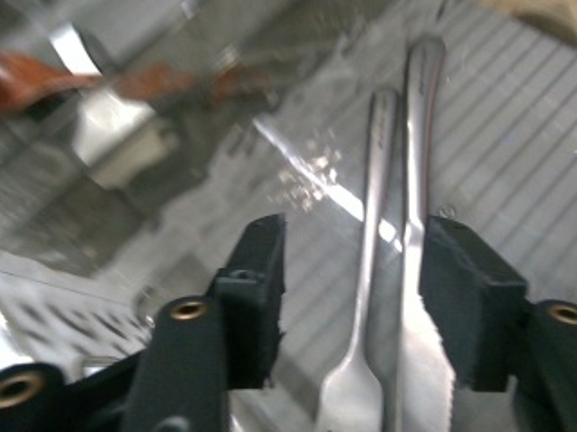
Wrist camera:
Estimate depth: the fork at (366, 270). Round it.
6 in
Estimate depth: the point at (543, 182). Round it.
6 in
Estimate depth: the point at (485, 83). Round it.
7 in
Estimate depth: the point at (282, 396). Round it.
6 in
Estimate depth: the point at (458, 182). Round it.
7 in
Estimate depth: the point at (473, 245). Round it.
3 in
